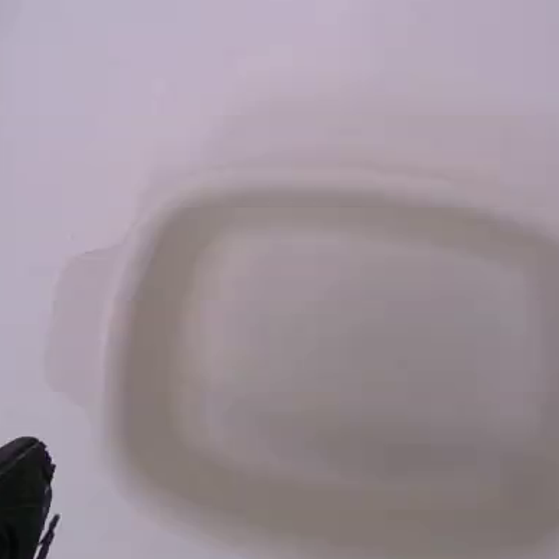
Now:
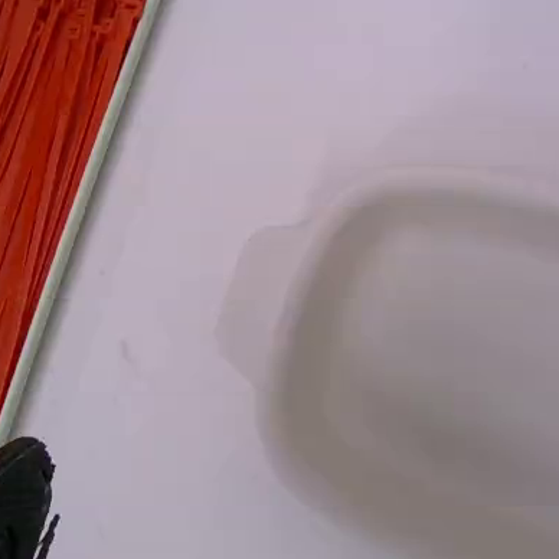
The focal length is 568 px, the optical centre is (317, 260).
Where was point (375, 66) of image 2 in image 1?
[183, 77]
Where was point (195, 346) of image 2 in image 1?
[42, 386]
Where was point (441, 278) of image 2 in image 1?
[275, 275]
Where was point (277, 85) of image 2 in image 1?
[88, 108]
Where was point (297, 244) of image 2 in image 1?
[113, 266]
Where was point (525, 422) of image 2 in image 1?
[374, 399]
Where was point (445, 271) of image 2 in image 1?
[278, 267]
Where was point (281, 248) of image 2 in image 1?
[98, 273]
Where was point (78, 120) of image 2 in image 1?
out of view
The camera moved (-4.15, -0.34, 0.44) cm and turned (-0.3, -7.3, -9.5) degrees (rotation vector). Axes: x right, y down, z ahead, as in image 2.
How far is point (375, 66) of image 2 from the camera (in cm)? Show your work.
Match in image 1: (183, 77)
Lens distortion: small
Corrected for the turn = (183, 77) rotated by (0.3, 7.3, 9.5) degrees = (289, 64)
Disparity in x = 289 − 375 = -86 px
Pixels from centre = 289 − 317 = -28 px
Depth = (focal length × move right − pixels from centre × move ahead) ÷ disparity = (568 × (-4.15) − (-28) × 0.44) ÷ (-86) = (-2357.2 − (-12.32)) ÷ (-86) = -2344.88 ÷ (-86) = 27.3 cm
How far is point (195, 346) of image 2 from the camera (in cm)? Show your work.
Match in image 1: (42, 386)
Lens distortion: small
Corrected for the turn = (42, 386) rotated by (0.3, 7.3, 9.5) degrees = (111, 338)
Disparity in x = 111 − 195 = -84 px
Pixels from centre = 111 − 317 = -206 px
Depth = (focal length × move right − pixels from centre × move ahead) ÷ disparity = (568 × (-4.15) − (-206) × 0.44) ÷ (-84) = (-2357.2 − (-90.64)) ÷ (-84) = -2266.56 ÷ (-84) = 27.0 cm
